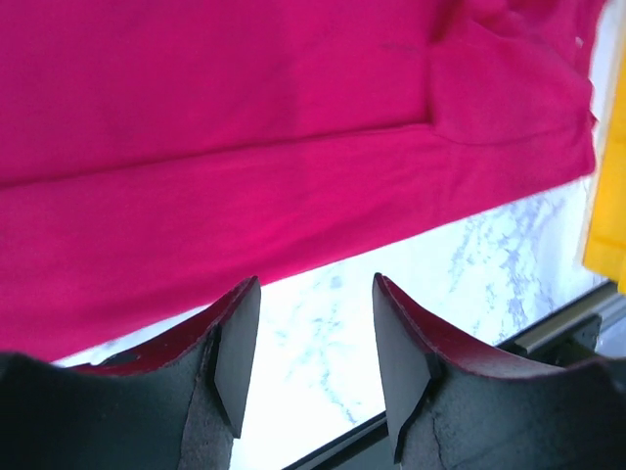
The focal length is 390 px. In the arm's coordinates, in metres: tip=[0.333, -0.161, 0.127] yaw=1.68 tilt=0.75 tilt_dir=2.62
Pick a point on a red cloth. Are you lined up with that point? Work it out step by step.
Red cloth: at (197, 146)
Where the gripper would land if it went straight down: (229, 221)
Offset right in the picture ~ -0.016 m
Offset up in the picture ~ 0.047 m
Picture right, in the arm's axes = (cos(yaw), sin(yaw)) = (cos(1.68), sin(1.68)) = (-0.109, 0.994)
Picture up, in the arm's axes = (-sin(yaw), cos(yaw)) = (-0.994, -0.109)
Move = offset right * picture right + offset up * picture up = -0.016 * (-0.109, 0.994) + 0.047 * (-0.994, -0.109) = (-0.045, -0.021) m
New position = tip + move = (0.333, -0.161) + (-0.045, -0.021) = (0.288, -0.182) m
Distance to move = sqrt((-0.045)**2 + (-0.021)**2) = 0.050 m
Lined up (within 0.02 m)? 0.050 >= 0.02, so no
